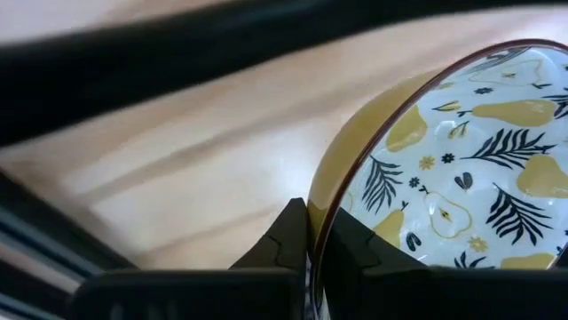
> How far back from the lens is the surface at (x=366, y=116)?
3.6 in
> hey which is further back, the surface at (x=189, y=180) or the surface at (x=37, y=25)
the surface at (x=189, y=180)
> Report the point-to-point distance between the surface at (x=189, y=180) and the surface at (x=366, y=116).
5.7 in
> Which is the more distant of the surface at (x=224, y=22) and the surface at (x=97, y=164)?
the surface at (x=97, y=164)
> I'm checking: the surface at (x=526, y=145) further than 2 in from the camera? True or false?
true
> For this image, determine the depth of the surface at (x=335, y=88).
7.4 in
> For the log: distance between the surface at (x=526, y=145) and the surface at (x=37, y=25)?
8.9 in
